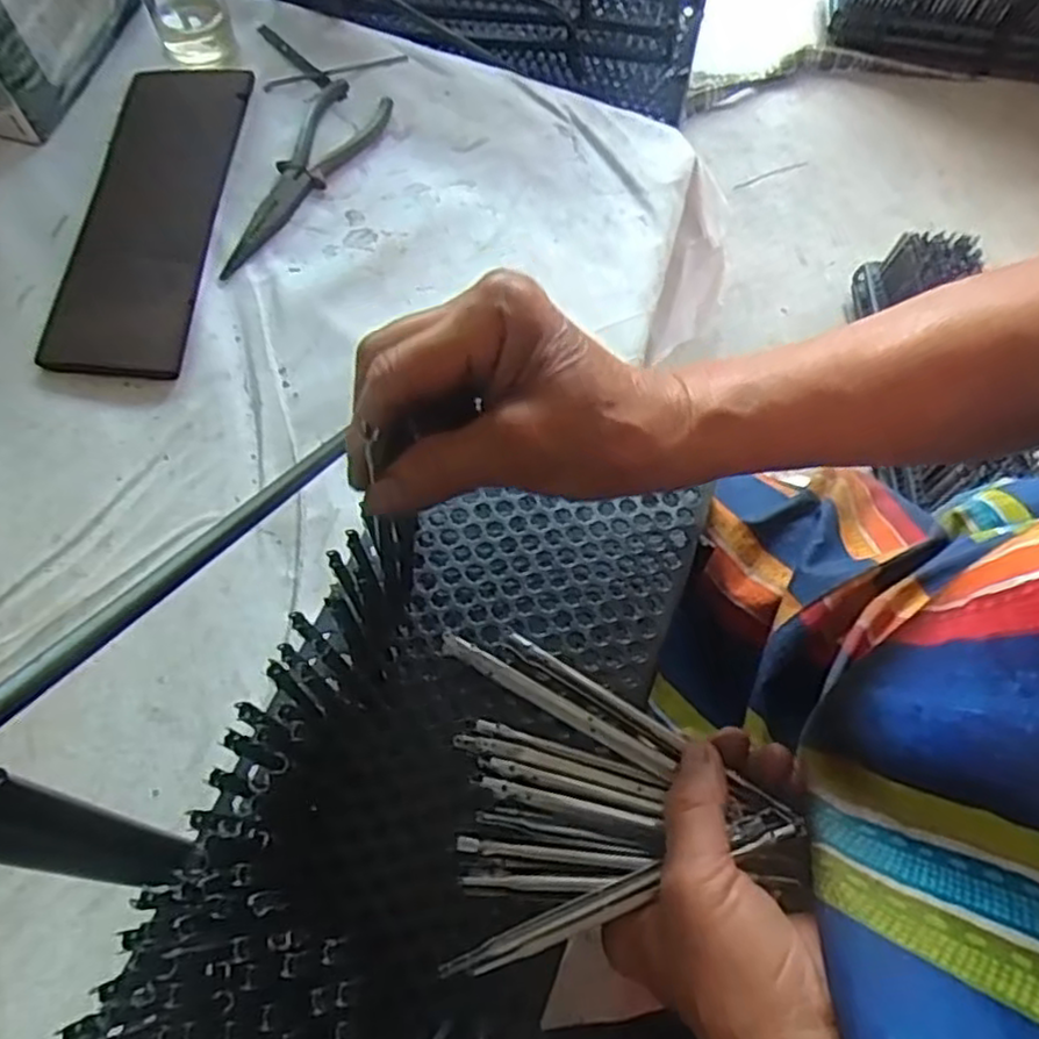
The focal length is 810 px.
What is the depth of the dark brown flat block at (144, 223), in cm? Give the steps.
Edge pixels: (183, 70), (103, 375)
True size across the view: about 21.1 cm
Size in the image = sqrt((183 - 103)^2 + (375 - 70)^2) = 315 px
Distance = focal length * true size / size in the image = 810 * 21.1 / 315 = 54.3 cm
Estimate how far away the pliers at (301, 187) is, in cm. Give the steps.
Edge pixels: (340, 79), (223, 281)
True size across the view: about 16.2 cm
Size in the image = sqrt((340 - 223)^2 + (281 - 79)^2) = 233 px
Distance = focal length * true size / size in the image = 810 * 16.2 / 233 = 56.3 cm
